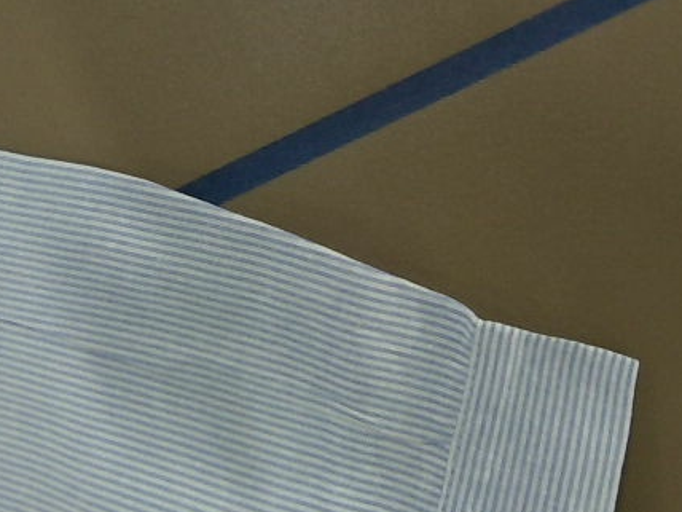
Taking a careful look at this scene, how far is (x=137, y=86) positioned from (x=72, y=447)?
10.9 centimetres

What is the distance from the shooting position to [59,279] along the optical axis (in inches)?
8.84

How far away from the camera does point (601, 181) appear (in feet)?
0.653

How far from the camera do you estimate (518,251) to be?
203mm

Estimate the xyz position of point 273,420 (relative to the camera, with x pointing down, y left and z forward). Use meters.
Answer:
(0.047, 0.019, 0.212)

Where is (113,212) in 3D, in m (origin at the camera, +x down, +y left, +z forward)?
(-0.013, 0.067, 0.221)

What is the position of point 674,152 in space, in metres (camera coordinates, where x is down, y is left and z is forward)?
(-0.028, -0.091, 0.196)

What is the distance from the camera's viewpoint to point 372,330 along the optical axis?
8.12 inches

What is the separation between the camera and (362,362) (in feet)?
0.679

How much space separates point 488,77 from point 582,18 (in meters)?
0.030

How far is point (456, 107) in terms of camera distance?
207 millimetres

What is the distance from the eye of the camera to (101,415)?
0.220 meters

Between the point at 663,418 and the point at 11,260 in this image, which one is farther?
the point at 11,260

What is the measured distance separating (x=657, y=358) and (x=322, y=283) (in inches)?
3.68

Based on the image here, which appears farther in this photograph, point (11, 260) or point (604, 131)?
point (11, 260)

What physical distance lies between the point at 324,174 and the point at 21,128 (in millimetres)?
95

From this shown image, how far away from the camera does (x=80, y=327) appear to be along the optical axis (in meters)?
0.223

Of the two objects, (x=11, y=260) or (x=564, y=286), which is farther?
(x=11, y=260)

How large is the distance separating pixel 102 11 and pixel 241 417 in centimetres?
12.8

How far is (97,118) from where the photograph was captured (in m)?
0.225

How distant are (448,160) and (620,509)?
10.6 centimetres
